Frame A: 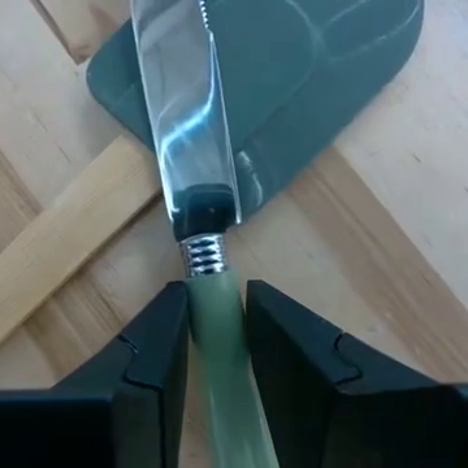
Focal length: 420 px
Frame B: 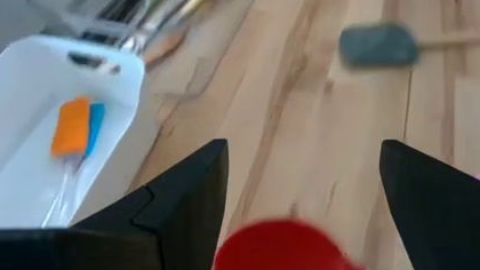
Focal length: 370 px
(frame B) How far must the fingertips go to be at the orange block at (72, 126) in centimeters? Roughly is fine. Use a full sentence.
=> The gap between the jaw tips and the orange block at (72, 126) is about 31 cm.
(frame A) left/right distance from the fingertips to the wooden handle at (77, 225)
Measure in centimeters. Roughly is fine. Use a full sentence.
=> For the fingers to line up with the wooden handle at (77, 225), the hand should shift 4 cm to the left.
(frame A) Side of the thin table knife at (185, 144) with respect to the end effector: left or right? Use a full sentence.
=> Horizontally, the thin table knife at (185, 144) is offset from the gripper to the left.
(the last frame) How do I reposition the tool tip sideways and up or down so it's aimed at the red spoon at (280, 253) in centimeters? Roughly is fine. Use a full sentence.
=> Centering the claw on the red spoon at (280, 253) means moving it 0 cm to the left and 14 cm down.
